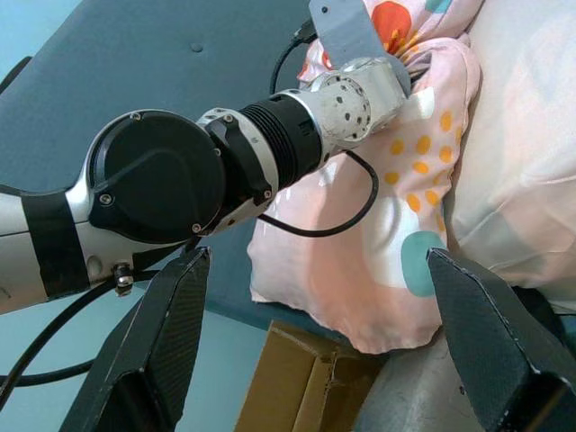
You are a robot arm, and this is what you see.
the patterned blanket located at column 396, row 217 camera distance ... 275 millimetres
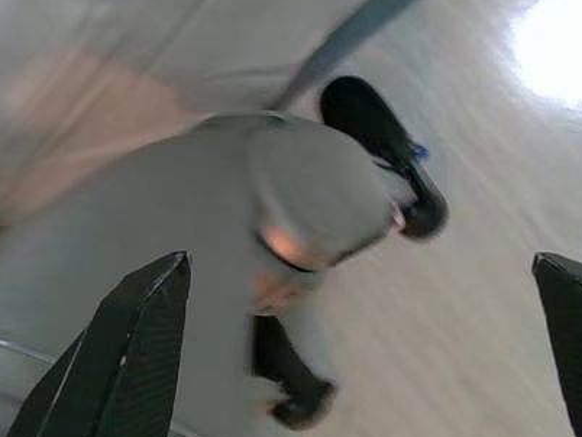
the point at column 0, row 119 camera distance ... 283 millimetres
